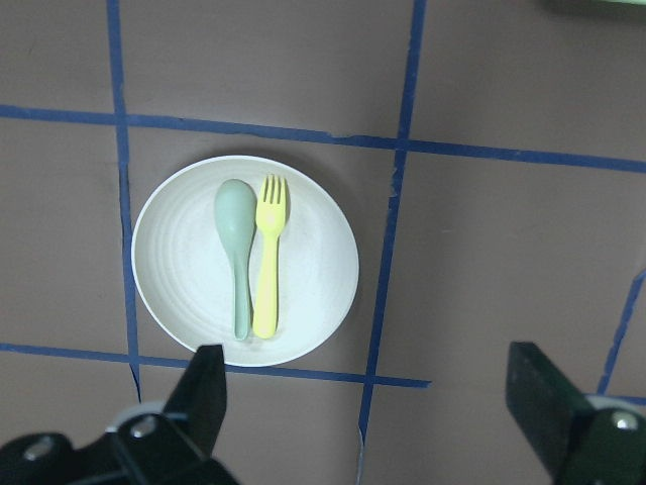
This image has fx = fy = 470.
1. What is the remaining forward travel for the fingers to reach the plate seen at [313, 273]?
The plate: 28.0 centimeters.
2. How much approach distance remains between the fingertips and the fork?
26.6 centimeters ahead.
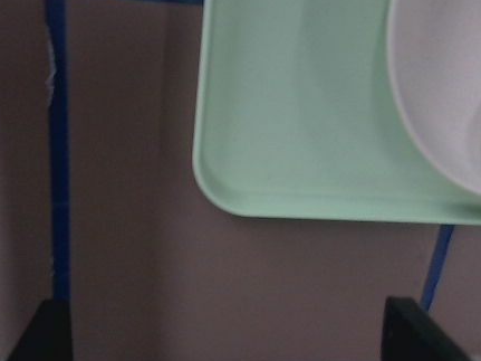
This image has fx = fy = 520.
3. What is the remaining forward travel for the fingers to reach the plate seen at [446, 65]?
The plate seen at [446, 65]: 15.3 centimeters.
